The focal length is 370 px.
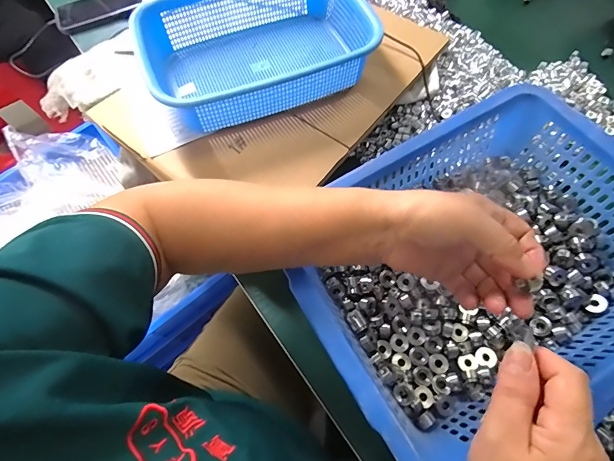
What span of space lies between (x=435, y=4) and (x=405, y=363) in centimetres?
57.6

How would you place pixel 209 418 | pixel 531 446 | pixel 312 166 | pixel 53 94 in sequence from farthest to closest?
pixel 53 94 > pixel 312 166 > pixel 209 418 > pixel 531 446

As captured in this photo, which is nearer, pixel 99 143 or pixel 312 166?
pixel 312 166

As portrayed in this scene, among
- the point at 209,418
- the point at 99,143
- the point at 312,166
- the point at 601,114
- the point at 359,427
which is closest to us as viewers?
the point at 209,418

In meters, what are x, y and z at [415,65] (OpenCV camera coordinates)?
(0.153, -0.232, 0.508)

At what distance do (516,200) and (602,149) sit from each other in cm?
9.5

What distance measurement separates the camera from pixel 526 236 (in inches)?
11.15

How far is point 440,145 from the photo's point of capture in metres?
0.409

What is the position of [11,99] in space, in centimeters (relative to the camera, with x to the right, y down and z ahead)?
(-120.8, -53.7, 150.5)

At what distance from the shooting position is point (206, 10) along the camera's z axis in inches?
19.62

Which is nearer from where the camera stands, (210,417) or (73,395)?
(73,395)

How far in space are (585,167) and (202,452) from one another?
452 mm

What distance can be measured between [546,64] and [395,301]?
45.0 cm

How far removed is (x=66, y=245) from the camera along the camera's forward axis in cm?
24.4

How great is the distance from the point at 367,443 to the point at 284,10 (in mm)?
572

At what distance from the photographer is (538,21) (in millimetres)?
618

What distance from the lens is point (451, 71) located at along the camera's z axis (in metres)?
0.530

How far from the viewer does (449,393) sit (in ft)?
1.238

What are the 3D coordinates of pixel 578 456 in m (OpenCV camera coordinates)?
(0.152, 0.125, 0.210)

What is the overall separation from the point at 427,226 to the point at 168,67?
17.41 inches

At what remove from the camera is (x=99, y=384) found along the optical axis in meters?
0.211

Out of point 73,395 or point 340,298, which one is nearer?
point 73,395

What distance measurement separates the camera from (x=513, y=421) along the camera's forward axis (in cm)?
23.2
